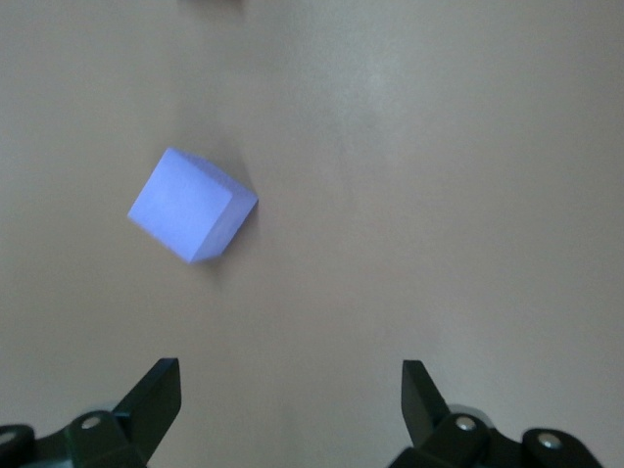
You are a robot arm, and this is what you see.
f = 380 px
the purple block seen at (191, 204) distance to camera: 0.270 meters.
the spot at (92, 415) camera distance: 0.106 meters.
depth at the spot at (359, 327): 0.316 meters.
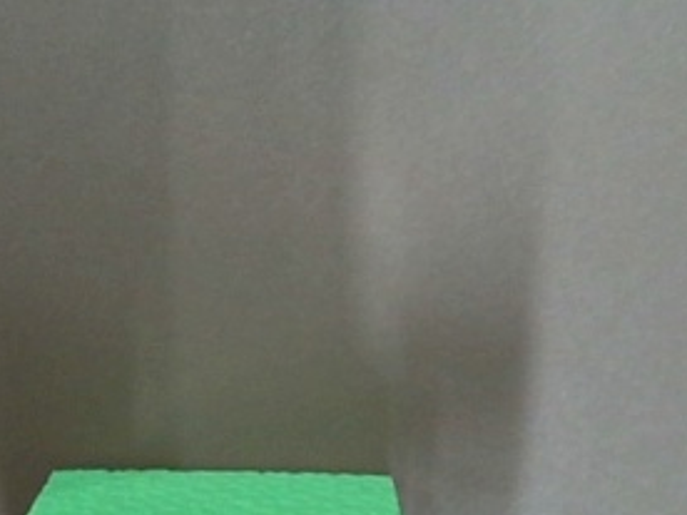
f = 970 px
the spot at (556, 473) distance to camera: 0.170 meters.
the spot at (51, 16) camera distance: 0.162 meters.
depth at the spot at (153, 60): 0.163 meters.
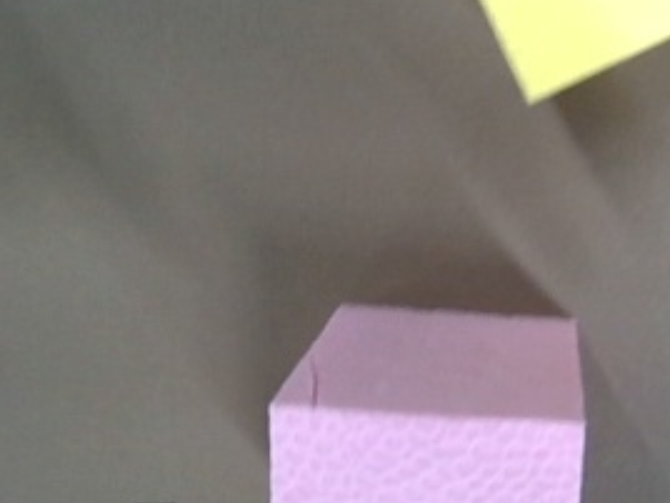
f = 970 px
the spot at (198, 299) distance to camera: 0.259 meters.
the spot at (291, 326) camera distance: 0.256 meters.
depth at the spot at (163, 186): 0.253 meters.
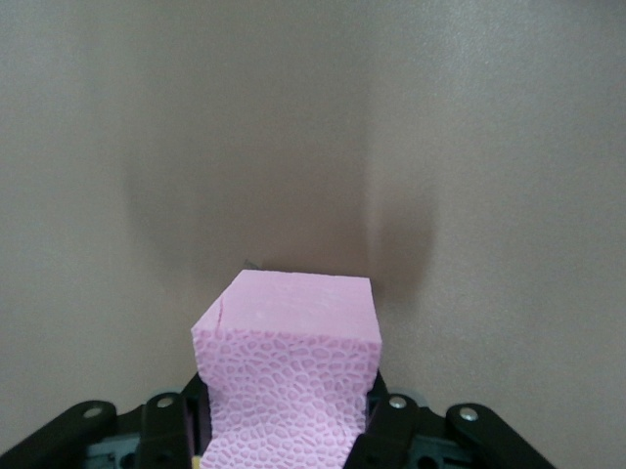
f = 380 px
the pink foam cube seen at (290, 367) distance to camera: 0.120 meters.
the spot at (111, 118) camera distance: 0.185 meters.
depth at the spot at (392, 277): 0.175 meters.
